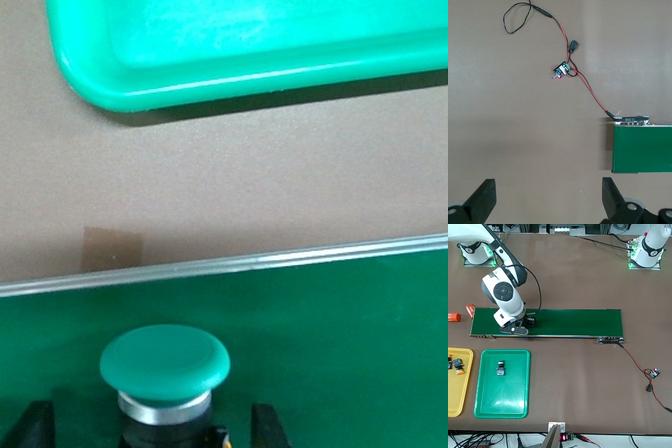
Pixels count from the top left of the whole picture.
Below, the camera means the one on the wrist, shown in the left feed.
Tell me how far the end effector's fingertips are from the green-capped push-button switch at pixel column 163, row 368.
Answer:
4.3 centimetres
